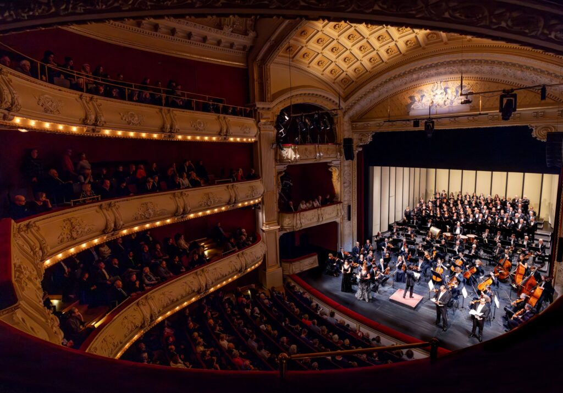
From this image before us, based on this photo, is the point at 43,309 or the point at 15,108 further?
the point at 15,108

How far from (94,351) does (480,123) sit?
14800 mm

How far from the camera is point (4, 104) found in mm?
5129

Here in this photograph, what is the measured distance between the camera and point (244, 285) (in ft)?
45.2

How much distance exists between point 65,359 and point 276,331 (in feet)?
28.1

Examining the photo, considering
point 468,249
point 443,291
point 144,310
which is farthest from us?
point 468,249

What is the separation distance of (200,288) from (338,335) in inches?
173

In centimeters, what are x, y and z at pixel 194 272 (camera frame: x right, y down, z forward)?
(-262, 231, 968)

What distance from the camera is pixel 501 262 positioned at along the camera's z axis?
12195 millimetres

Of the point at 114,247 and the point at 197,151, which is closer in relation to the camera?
the point at 114,247

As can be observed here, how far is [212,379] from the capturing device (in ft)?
4.77

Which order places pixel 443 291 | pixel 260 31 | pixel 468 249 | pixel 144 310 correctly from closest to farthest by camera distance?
pixel 144 310 < pixel 443 291 < pixel 260 31 < pixel 468 249

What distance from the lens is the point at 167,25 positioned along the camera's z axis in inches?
406

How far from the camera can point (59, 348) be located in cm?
160

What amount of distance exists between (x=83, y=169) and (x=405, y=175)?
19.0 metres

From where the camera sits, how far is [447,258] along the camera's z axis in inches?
590

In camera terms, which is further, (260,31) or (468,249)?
(468,249)

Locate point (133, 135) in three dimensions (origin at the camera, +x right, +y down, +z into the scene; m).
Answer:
(-4.04, -1.68, 8.75)

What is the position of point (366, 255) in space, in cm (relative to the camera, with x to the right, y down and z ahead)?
(391, 270, 1462)

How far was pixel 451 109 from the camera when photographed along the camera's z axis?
45.3 feet

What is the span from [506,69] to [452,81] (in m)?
2.13

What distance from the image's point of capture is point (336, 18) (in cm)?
228

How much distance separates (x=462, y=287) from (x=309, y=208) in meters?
6.98
